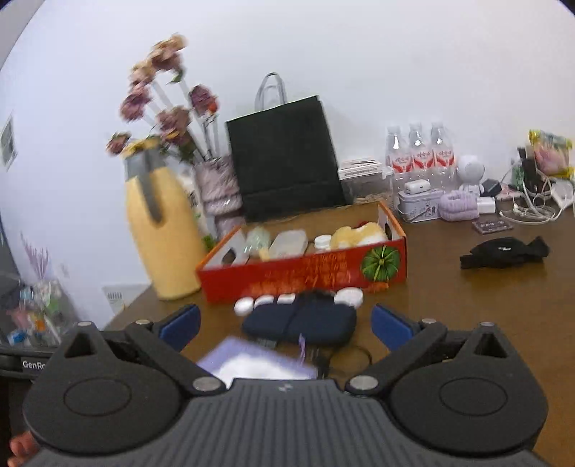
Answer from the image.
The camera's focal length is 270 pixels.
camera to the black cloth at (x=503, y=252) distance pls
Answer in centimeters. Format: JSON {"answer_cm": 30.0}
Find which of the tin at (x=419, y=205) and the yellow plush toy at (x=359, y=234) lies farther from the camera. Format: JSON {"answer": "tin"}
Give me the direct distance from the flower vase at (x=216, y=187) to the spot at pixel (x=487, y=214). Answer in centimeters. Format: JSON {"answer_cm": 67.1}
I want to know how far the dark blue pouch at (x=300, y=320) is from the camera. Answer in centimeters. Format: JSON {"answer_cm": 30.6}
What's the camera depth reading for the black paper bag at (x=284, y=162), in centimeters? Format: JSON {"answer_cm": 61.5}
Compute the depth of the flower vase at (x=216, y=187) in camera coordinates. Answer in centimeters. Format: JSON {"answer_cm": 66.5}
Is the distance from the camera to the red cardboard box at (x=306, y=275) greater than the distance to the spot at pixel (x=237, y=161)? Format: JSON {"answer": false}
